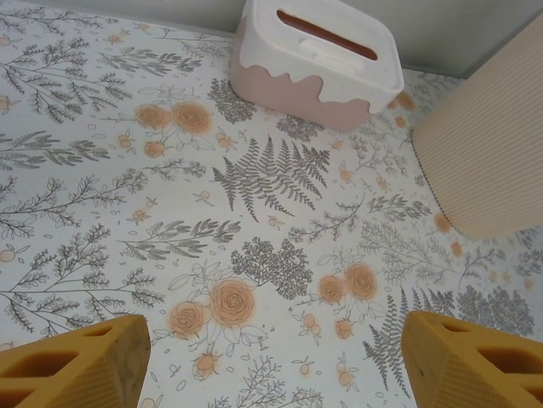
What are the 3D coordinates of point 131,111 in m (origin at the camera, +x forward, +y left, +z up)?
(0.331, 0.138, 0.091)

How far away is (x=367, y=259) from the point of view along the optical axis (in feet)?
1.25

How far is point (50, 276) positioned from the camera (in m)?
0.25

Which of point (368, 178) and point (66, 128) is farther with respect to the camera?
point (368, 178)

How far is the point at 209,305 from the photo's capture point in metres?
0.29

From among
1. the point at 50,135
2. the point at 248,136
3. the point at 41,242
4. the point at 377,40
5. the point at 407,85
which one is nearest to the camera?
the point at 41,242

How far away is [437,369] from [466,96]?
43.3cm

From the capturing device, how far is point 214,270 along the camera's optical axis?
0.30m

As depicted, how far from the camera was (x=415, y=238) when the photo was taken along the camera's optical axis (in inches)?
16.83

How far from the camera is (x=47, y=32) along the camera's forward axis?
327 millimetres

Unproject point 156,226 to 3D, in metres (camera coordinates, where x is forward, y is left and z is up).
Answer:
(0.297, 0.101, -0.020)

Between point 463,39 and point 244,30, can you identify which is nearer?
point 244,30

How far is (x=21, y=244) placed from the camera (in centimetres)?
24.9

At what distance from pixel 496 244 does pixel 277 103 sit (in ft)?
1.25

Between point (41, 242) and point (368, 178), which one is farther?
point (368, 178)

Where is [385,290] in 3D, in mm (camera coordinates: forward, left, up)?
(375, -126, -95)

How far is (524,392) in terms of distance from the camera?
0.06 m

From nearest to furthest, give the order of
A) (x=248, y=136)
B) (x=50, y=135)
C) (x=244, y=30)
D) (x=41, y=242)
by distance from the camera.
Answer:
(x=41, y=242), (x=50, y=135), (x=244, y=30), (x=248, y=136)

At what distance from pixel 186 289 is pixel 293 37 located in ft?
0.88

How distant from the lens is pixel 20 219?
0.26m

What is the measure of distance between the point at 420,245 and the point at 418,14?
394mm

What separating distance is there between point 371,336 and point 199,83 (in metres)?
0.33

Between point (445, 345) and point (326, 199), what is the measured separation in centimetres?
32.3
